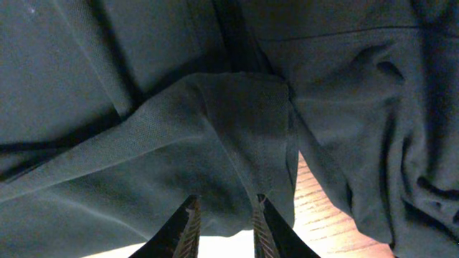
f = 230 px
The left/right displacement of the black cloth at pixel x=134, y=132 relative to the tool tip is 2.0 inches left.
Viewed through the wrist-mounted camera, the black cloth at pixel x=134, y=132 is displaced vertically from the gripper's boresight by 0.6 inches up.
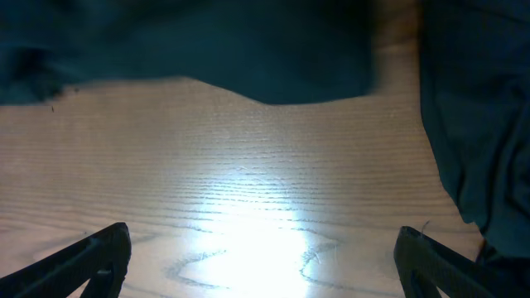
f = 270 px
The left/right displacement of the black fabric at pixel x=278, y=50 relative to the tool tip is 0.5 inches right.
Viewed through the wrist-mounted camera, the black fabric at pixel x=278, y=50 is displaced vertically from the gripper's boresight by 2.0 inches up.
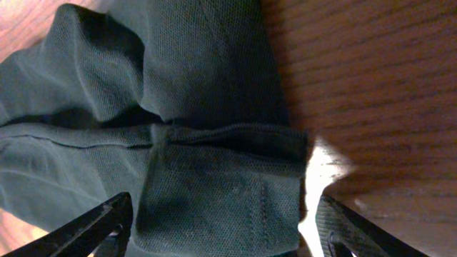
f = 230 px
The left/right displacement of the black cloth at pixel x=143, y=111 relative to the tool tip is 1.6 inches left.
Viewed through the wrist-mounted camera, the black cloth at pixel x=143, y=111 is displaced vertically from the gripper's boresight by 1.2 inches up.
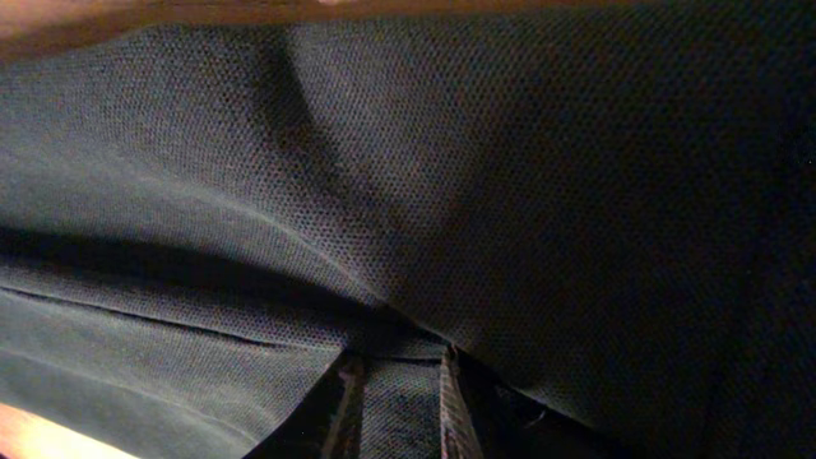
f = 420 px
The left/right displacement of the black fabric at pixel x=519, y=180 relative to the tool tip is 0.7 inches right.
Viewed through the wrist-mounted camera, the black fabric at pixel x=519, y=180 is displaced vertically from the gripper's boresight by 2.0 inches up.
